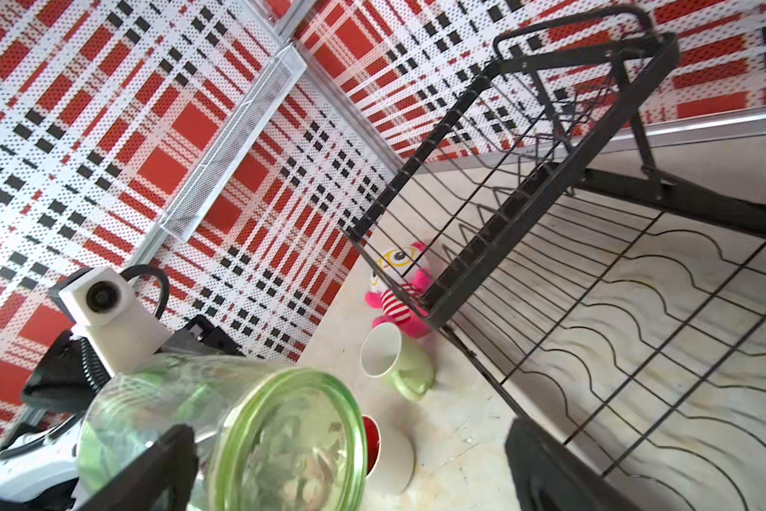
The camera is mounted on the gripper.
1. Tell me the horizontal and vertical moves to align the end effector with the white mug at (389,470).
Right 2.0 inches; down 13.2 inches
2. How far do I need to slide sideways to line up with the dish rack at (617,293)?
Right 12.4 inches
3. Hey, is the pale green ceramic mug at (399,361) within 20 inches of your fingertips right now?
Yes
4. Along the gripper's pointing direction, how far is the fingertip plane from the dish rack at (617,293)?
About 10.6 inches
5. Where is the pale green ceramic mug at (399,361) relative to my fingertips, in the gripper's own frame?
Right 2.7 inches; down 9.1 inches; forward 11.6 inches
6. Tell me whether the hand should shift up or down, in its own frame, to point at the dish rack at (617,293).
Down
